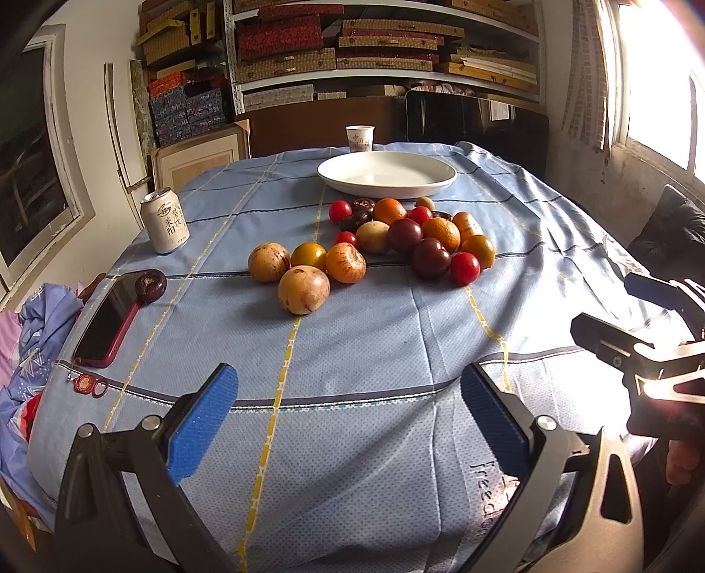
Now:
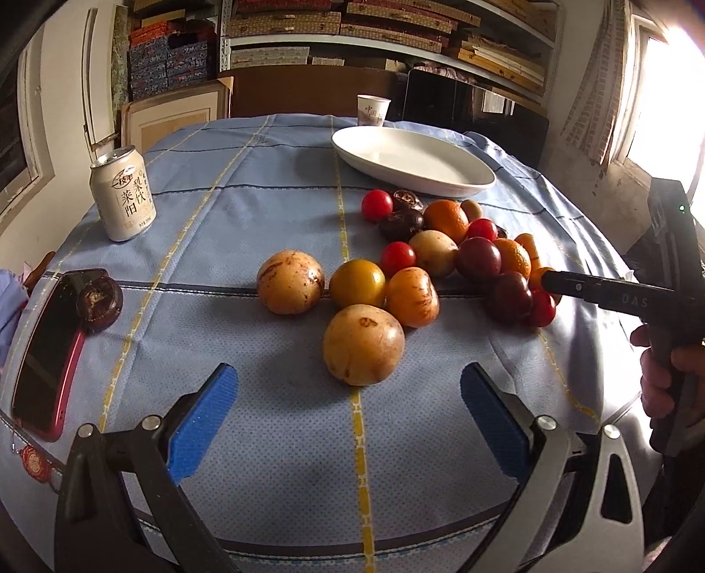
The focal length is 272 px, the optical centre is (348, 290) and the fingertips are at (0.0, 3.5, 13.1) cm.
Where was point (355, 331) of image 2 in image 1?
[290, 276]
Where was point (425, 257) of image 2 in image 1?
[364, 239]
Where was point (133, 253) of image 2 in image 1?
[174, 260]
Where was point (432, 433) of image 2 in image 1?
[339, 340]
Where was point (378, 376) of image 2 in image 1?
[305, 303]
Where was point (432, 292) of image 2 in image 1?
[358, 258]
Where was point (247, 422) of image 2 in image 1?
[232, 336]
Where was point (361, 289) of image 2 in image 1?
[304, 258]
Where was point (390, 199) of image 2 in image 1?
[348, 205]
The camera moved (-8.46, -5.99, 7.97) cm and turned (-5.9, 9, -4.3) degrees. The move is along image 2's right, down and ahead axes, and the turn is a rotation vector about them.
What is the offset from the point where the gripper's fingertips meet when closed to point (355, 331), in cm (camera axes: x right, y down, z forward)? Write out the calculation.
Match in image 1: (290, 276)
Lens distortion: small
Corrected for the turn = (290, 276) rotated by (5.9, -9, 4.3) degrees = (245, 240)
Disparity in x = 245 - 355 = -110 px
Pixels from centre = 245 - 348 = -103 px
Depth = (focal length * move right - pixels from centre * move ahead) / disparity = (272 * (-8.46) - (-103) * 7.97) / (-110) = (-2301.12 - (-820.91)) / (-110) = -1480.21 / (-110) = 13.5 cm
Right of the camera = (x - centre x) * depth / focal length = (355 - 348) * 13.5 / 272 = 0.3 cm
Down from the camera = (y - centre y) * depth / focal length = (331 - 290) * 13.5 / 272 = 2.0 cm
Offset = (right, down, depth) - fingertips = (0.3, 2.0, 13.5) - (0.0, 3.5, 13.1) = (0.3, -1.5, 0.4) cm
Between the fingers? maybe
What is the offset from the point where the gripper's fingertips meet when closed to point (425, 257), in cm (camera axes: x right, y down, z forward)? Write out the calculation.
Match in image 1: (364, 239)
Lens distortion: small
Corrected for the turn = (364, 239) rotated by (5.9, -9, 4.3) degrees = (326, 209)
Disparity in x = 326 - 425 = -99 px
Pixels from centre = 326 - 348 = -22 px
Depth = (focal length * move right - pixels from centre * move ahead) / disparity = (272 * (-8.46) - (-22) * 7.97) / (-99) = (-2301.12 - (-175.34)) / (-99) = -2125.78 / (-99) = 21.5 cm
Right of the camera: about 6.3 cm
Down from the camera: about -2.7 cm
Offset = (right, down, depth) - fingertips = (6.3, -2.7, 21.5) - (0.0, 3.5, 13.1) = (6.3, -6.2, 8.4) cm
Between the fingers? no
